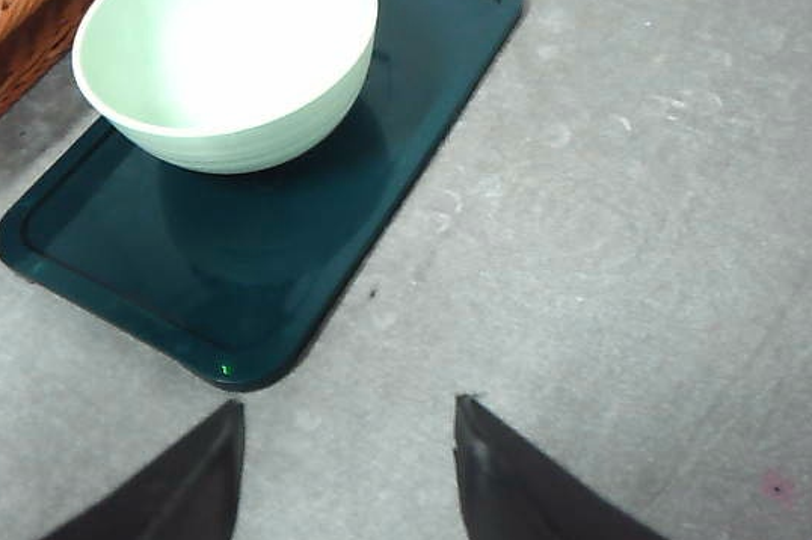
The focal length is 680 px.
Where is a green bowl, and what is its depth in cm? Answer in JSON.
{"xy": [221, 53], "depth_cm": 34.8}
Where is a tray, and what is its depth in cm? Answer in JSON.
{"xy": [221, 269], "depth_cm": 29.8}
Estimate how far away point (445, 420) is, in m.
0.26
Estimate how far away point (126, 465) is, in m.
0.26
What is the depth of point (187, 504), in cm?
9.0
